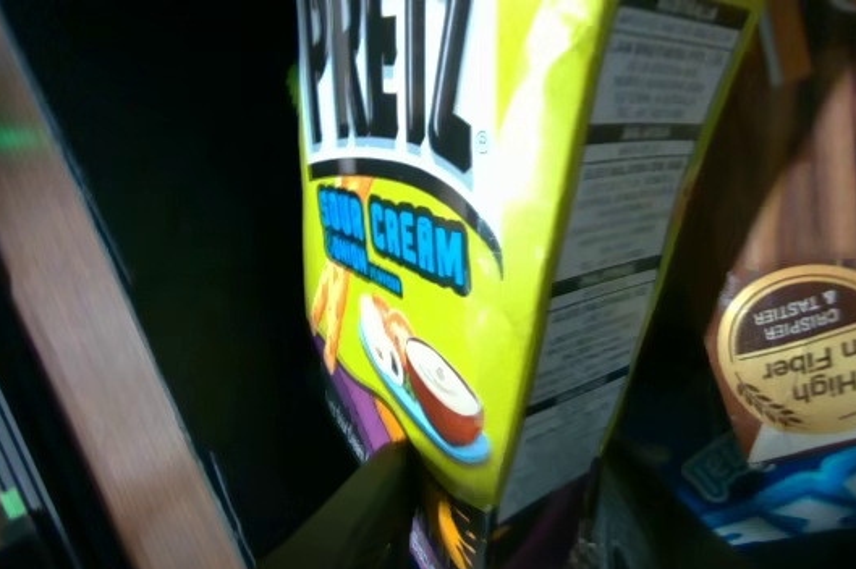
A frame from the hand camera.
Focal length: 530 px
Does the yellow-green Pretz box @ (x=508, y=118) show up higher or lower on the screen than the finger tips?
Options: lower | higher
higher
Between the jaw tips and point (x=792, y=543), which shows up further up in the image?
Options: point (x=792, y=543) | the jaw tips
the jaw tips
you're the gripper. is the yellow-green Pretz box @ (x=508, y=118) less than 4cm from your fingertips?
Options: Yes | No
No
